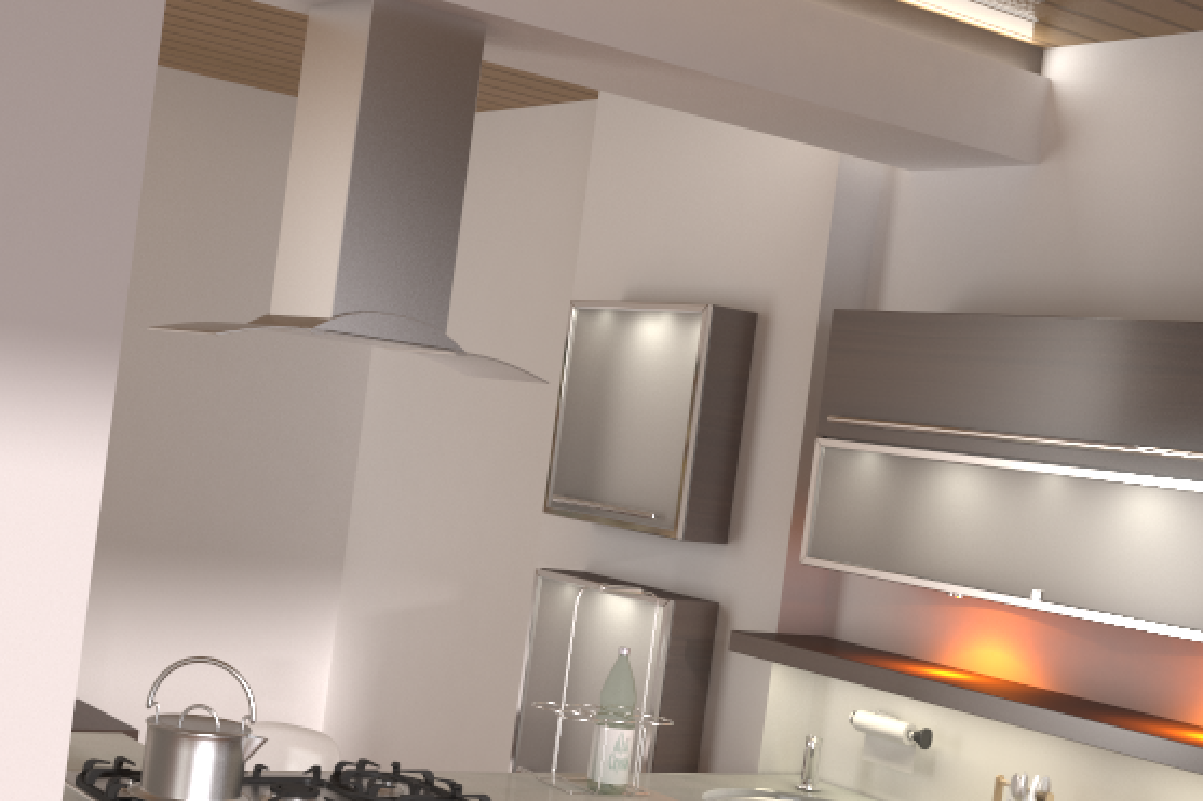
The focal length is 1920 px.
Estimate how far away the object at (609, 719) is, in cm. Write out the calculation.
Opposite edges: (622, 646), (607, 792)
Physical size ≈ 32.4 cm
Apparent size = √((622 − 607)² + (792 − 646)²) = 147 px
Distance from the camera = focal length × physical size ÷ apparent size = 1920 × 32.4 ÷ 147 = 423.2 cm
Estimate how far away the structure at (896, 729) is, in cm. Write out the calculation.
Opposite edges: (849, 716), (932, 740)
Physical size ≈ 20.4 cm
Apparent size = √((932 − 849)² + (740 − 716)²) = 86 px
Distance from the camera = focal length × physical size ÷ apparent size = 1920 × 20.4 ÷ 86 = 455.4 cm
